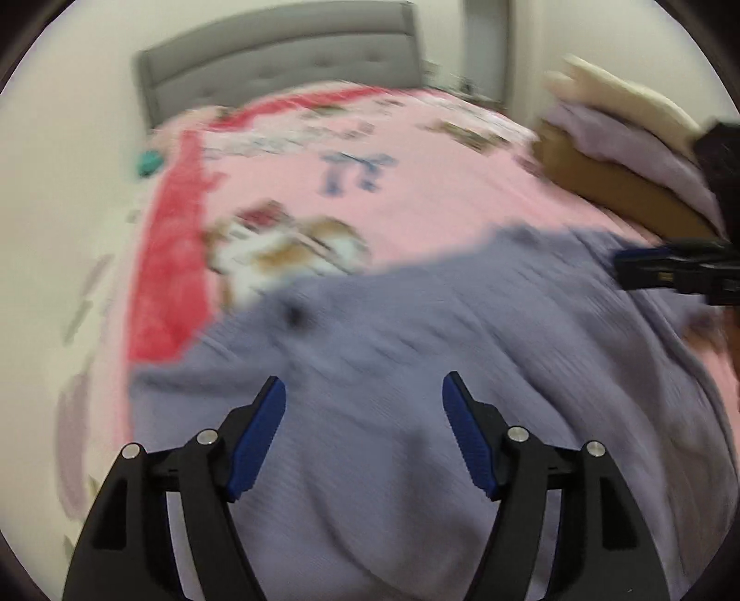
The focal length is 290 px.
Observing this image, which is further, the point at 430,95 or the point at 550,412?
the point at 430,95

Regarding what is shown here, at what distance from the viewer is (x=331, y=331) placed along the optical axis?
19.7cm

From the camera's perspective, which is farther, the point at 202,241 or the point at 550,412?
the point at 202,241

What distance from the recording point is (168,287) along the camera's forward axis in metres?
0.287

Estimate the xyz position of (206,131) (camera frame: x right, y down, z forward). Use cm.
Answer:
(-58.1, -65.7, 77.1)

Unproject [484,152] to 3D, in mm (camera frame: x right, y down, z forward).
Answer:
(248, -331, 493)

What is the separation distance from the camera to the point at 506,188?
15.58 inches

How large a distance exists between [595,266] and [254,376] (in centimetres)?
37.4

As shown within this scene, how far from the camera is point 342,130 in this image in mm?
617

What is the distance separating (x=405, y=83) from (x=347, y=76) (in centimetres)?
35.0

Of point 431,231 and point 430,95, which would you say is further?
point 430,95

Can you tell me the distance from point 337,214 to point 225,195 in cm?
23.2

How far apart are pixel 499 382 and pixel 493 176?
0.395 meters

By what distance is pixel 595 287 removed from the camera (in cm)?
24.2

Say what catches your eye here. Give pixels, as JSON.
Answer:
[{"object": "lavender garment", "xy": [416, 370]}]

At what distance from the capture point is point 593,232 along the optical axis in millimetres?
290

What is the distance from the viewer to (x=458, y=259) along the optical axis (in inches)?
10.19

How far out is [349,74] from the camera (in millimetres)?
1105
